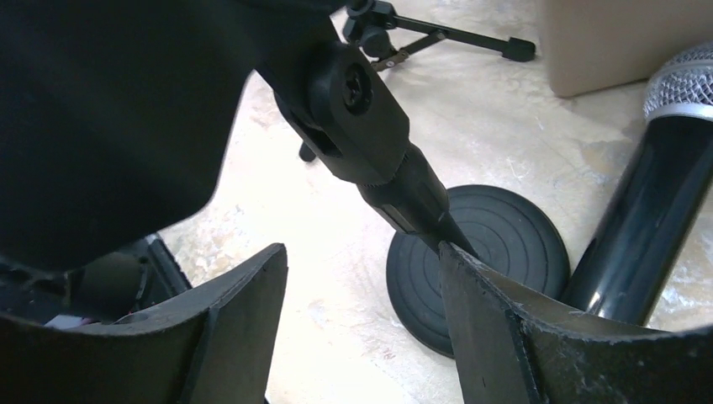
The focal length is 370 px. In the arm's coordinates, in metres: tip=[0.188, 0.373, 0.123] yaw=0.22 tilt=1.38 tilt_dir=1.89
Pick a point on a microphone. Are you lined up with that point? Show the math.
Microphone: pixel (620, 277)
Where the gripper would land if it went straight down: (428, 320)
Gap right in the picture ≈ 0.099 m
Gap up in the picture ≈ 0.004 m
Picture right, in the arm's axes = (cos(yaw), sin(yaw)) = (cos(0.22), sin(0.22)) = (0.976, 0.218)
Picture up, in the arm's axes = (-sin(yaw), cos(yaw)) = (-0.218, 0.976)
Move = gap right × picture right + gap up × picture up = 0.099 × (0.976, 0.218) + 0.004 × (-0.218, 0.976) = (0.096, 0.025) m
Goal = tip + move = (0.188, 0.373) + (0.096, 0.025) = (0.284, 0.398) m
Length of the move = √(0.096² + 0.025²) = 0.099 m
Lined up (within 0.02 m)? 0.099 ≥ 0.02, so no
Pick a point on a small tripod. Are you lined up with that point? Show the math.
Small tripod: pixel (375, 18)
Where the gripper would land if it went straight down: (428, 320)
Gap right in the picture ≈ 0.002 m
Gap up in the picture ≈ 0.202 m
Picture right, in the arm's axes = (cos(yaw), sin(yaw)) = (cos(0.22), sin(0.22)) = (0.976, 0.218)
Picture up, in the arm's axes = (-sin(yaw), cos(yaw)) = (-0.218, 0.976)
Move = gap right × picture right + gap up × picture up = 0.002 × (0.976, 0.218) + 0.202 × (-0.218, 0.976) = (-0.042, 0.198) m
Goal = tip + move = (0.188, 0.373) + (-0.042, 0.198) = (0.146, 0.571) m
Length of the move = √((-0.042)² + 0.198²) = 0.202 m
Lined up (within 0.02 m)? 0.202 ≥ 0.02, so no
